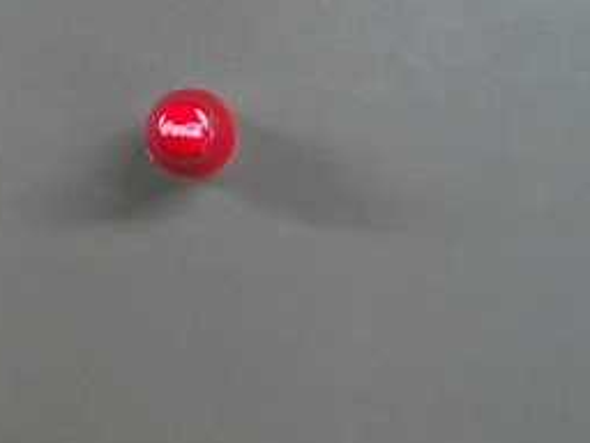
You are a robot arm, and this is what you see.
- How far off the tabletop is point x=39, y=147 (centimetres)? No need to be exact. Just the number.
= 0
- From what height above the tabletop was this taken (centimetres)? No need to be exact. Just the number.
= 60
